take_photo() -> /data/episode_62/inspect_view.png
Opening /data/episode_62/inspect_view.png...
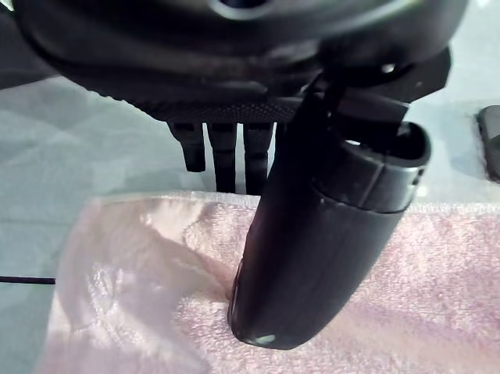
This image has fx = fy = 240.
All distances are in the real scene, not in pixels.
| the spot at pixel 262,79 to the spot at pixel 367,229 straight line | 3.7 cm |
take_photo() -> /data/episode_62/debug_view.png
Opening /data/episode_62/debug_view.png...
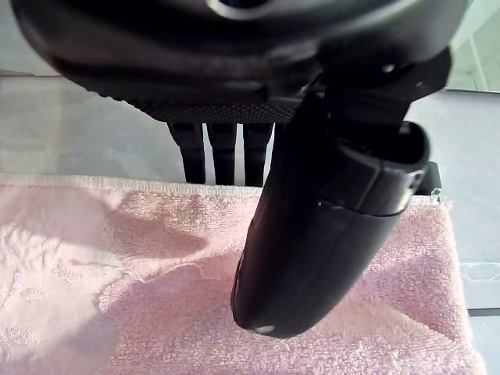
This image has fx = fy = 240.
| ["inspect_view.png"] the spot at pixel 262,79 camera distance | 4.7 cm |
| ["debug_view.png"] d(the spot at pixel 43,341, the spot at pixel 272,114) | 16.1 cm |
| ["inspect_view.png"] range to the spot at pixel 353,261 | 5.3 cm |
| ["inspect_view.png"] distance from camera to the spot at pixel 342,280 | 5.7 cm |
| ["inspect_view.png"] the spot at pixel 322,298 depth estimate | 6.1 cm |
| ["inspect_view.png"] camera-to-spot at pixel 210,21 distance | 3.8 cm |
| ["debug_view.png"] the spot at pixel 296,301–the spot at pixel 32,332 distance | 14.8 cm |
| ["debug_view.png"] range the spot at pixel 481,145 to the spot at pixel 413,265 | 18.5 cm |
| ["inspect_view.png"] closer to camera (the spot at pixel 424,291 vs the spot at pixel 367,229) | the spot at pixel 367,229 |
